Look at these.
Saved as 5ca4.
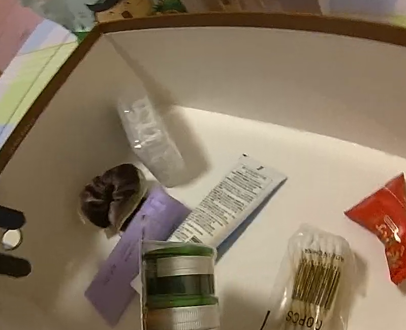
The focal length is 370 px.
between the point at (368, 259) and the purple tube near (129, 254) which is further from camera the purple tube near (129, 254)
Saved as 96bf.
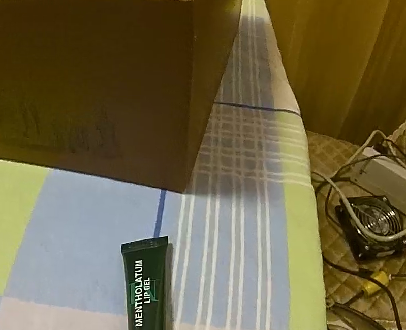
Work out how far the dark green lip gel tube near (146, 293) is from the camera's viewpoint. roughly 16.0 cm
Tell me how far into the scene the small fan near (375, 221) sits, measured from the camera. roughly 59.3 cm
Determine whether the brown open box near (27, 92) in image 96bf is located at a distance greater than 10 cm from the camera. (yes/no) yes
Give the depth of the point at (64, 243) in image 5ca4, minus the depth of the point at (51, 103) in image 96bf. 13.6 cm
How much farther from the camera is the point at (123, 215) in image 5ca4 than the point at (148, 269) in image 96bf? 11.9 cm
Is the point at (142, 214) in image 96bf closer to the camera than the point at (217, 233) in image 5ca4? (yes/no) yes
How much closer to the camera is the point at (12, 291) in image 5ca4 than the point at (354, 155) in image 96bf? 42.5 cm
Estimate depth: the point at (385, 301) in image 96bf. roughly 51.7 cm
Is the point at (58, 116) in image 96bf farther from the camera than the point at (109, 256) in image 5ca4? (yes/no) no
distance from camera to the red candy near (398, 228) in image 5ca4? roughly 20.5 cm
